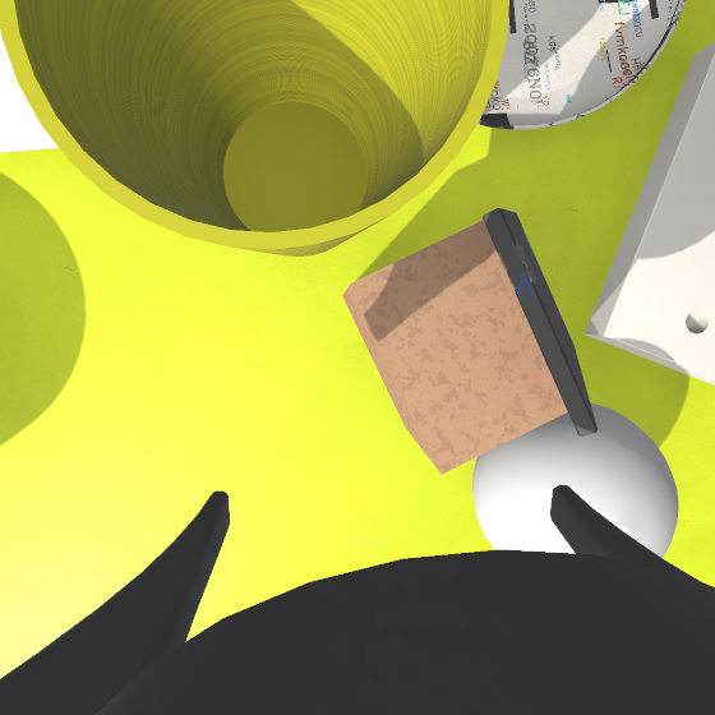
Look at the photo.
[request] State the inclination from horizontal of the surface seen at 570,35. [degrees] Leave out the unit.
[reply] 0
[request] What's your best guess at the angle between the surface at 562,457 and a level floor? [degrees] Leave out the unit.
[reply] 49
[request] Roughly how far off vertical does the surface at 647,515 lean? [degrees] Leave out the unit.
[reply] 73
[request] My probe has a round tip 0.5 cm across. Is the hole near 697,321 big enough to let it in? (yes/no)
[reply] Yes
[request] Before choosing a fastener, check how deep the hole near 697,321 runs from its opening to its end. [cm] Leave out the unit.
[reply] 1.0
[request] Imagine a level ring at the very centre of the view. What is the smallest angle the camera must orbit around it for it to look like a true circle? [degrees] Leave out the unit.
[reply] 6
